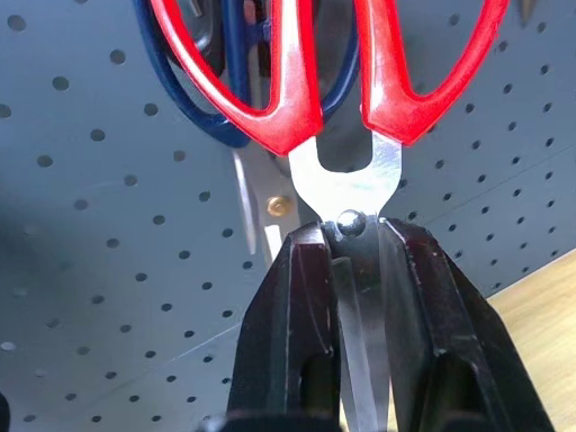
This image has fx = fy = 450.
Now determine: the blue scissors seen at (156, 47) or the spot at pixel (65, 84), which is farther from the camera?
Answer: spot at pixel (65, 84)
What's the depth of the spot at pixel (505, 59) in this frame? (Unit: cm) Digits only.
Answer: 22.1
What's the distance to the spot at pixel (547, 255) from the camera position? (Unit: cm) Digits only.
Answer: 30.7
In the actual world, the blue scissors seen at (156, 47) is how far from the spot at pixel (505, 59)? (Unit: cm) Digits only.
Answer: 17.5
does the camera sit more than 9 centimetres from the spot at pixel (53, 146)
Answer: yes
